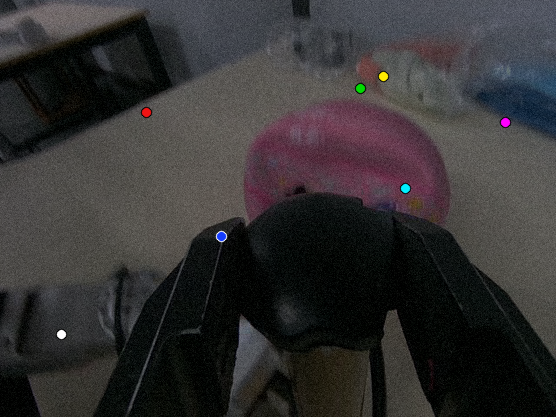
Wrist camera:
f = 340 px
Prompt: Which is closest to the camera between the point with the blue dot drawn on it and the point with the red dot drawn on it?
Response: The point with the blue dot drawn on it.

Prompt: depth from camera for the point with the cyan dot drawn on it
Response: 27.0 cm.

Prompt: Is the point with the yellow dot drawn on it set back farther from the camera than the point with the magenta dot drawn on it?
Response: Yes.

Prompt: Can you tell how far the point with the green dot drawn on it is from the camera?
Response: 64.6 cm.

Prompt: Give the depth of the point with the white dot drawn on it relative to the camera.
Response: 23.1 cm.

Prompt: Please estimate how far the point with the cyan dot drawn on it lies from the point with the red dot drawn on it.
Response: 64.8 cm.

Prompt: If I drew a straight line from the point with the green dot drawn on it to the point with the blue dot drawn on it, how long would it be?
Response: 63.7 cm.

